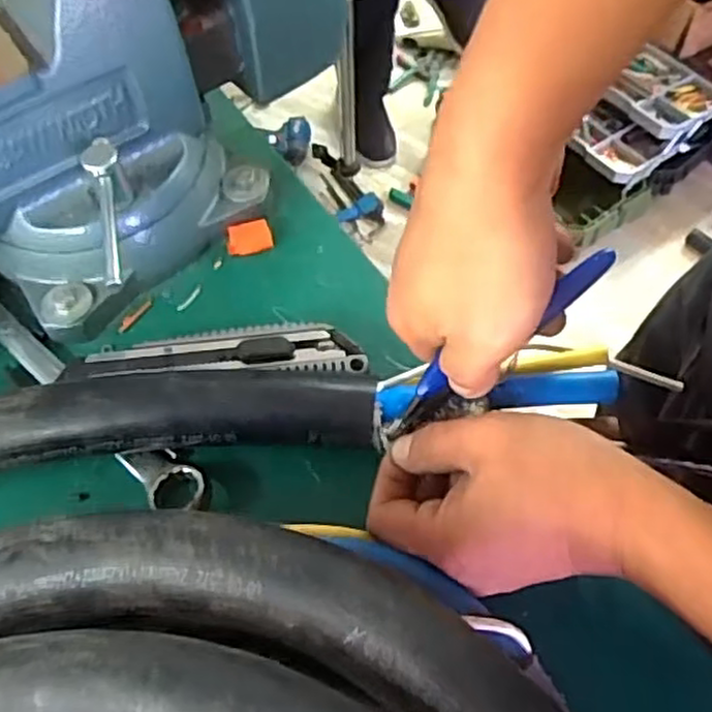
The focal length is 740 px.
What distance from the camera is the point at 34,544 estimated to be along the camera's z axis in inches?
11.34

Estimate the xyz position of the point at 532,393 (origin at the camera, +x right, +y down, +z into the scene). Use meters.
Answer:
(0.088, 0.019, 0.370)

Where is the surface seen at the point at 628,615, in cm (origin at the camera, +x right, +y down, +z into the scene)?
(12.4, 11.8, 33.6)

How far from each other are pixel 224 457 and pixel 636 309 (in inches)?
48.23

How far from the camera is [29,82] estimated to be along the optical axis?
0.369m

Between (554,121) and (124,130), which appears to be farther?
(124,130)

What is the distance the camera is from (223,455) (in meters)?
0.393

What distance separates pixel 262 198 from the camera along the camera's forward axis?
0.470 m

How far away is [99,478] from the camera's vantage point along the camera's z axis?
1.304 feet

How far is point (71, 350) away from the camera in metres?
0.436

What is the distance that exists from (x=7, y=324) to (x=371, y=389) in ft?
0.745

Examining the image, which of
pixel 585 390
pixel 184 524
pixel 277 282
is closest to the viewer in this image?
pixel 184 524

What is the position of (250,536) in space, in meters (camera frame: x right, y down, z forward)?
(-0.039, 0.067, 0.273)

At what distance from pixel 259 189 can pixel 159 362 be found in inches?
5.15

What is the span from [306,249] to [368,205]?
118.1 cm

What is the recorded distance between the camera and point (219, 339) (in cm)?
41.6

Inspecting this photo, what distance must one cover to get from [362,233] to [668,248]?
630mm

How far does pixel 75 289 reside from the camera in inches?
17.04

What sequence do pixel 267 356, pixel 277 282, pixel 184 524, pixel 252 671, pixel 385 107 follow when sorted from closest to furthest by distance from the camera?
pixel 252 671, pixel 184 524, pixel 267 356, pixel 277 282, pixel 385 107

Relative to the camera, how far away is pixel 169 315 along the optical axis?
44.1cm

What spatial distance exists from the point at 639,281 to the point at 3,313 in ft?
4.213

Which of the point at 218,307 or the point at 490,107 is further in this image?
the point at 218,307
